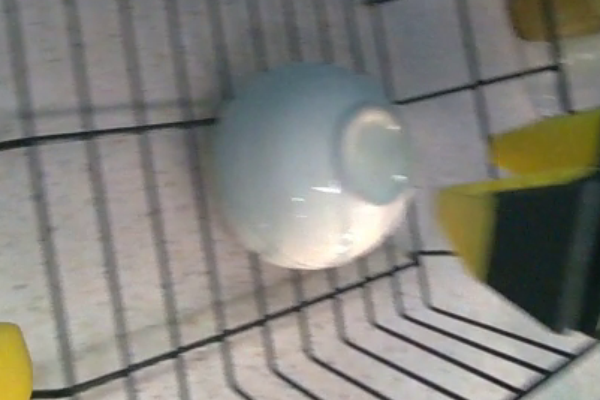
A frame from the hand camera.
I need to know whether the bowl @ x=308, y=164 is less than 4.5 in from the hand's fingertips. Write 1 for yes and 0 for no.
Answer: 0
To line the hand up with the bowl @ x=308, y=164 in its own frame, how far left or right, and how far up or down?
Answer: 0.2 in to the left, 2.3 in down
